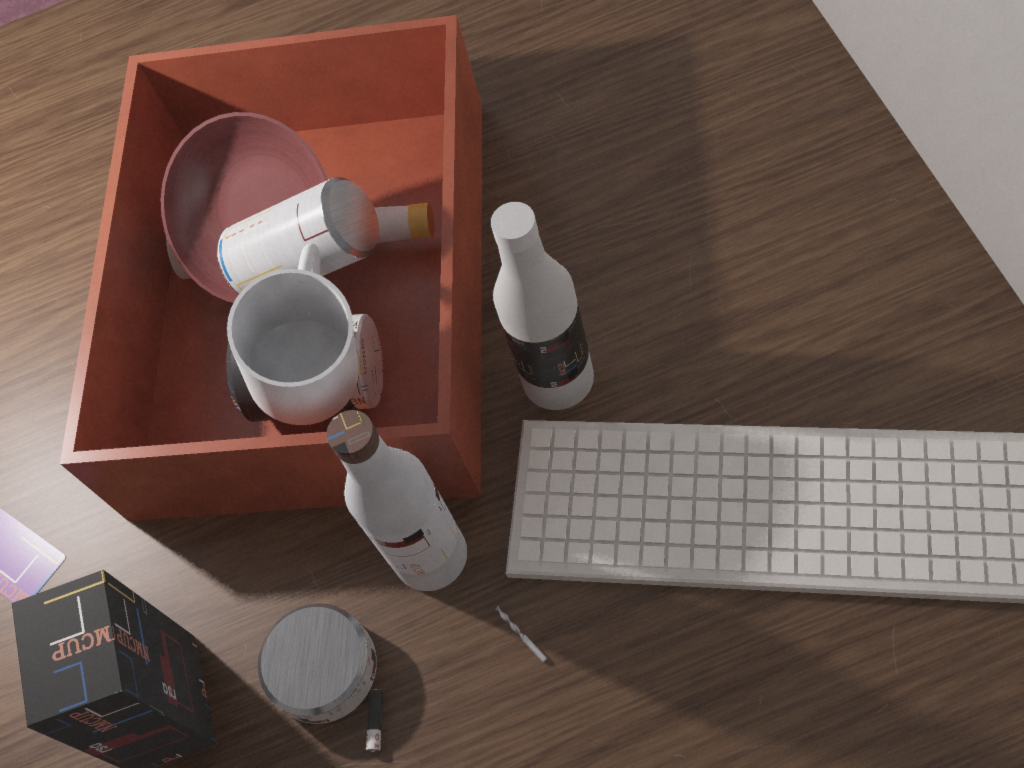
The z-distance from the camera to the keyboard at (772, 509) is 95.7 cm.
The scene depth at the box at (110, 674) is 82.6 cm.
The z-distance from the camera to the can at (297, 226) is 97.3 cm.
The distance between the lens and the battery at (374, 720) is 94.0 cm.
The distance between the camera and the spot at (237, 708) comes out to 97.3 cm.
